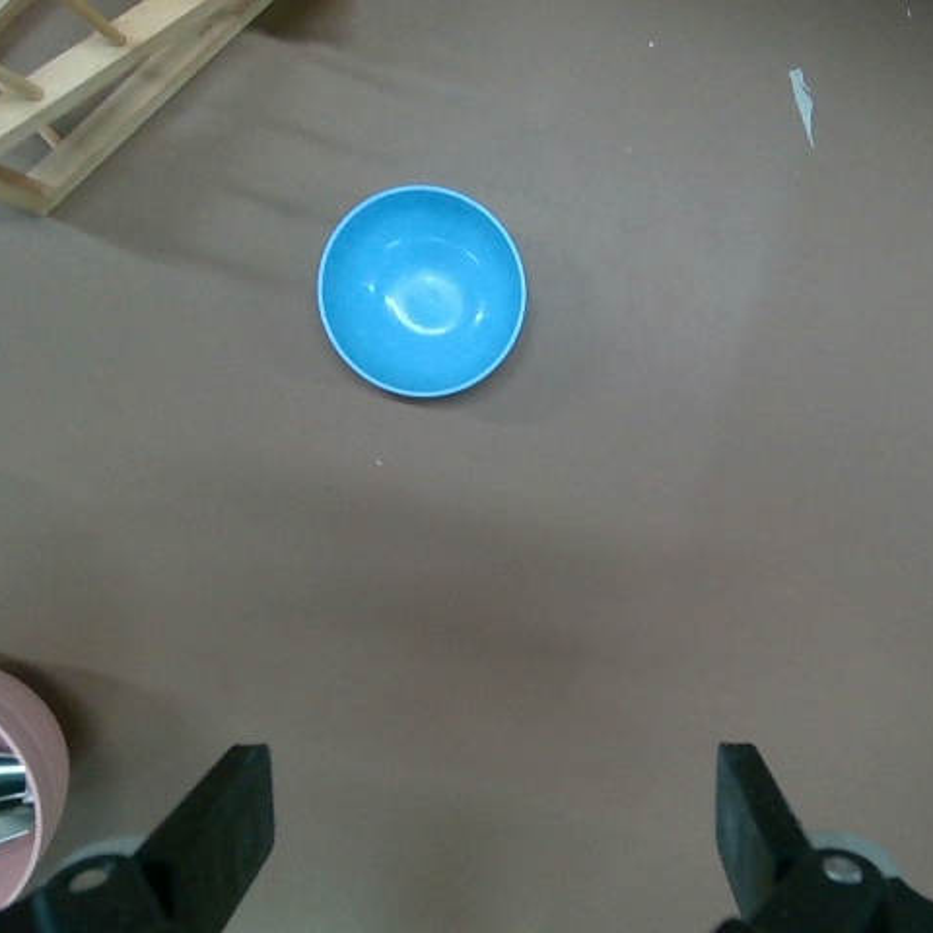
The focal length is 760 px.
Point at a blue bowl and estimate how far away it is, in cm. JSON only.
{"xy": [424, 290], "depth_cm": 52.2}
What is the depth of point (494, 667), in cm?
57.9
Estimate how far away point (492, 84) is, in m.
0.52
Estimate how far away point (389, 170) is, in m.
0.52
